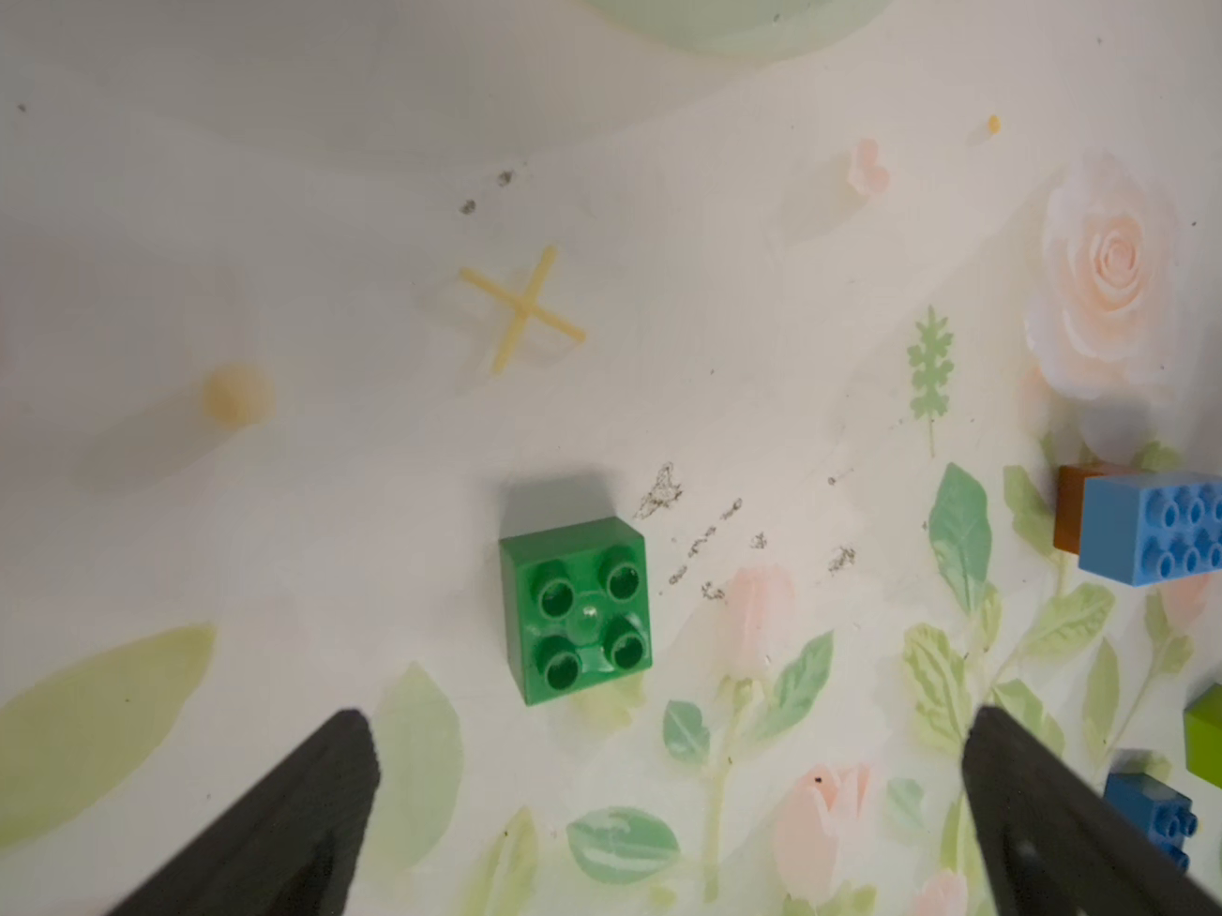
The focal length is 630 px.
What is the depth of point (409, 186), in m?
0.143
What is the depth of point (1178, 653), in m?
0.301
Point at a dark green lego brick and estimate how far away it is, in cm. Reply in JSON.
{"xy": [573, 570], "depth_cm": 14.5}
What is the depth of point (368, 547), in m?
0.144
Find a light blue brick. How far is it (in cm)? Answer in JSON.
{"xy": [1160, 519], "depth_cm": 21.0}
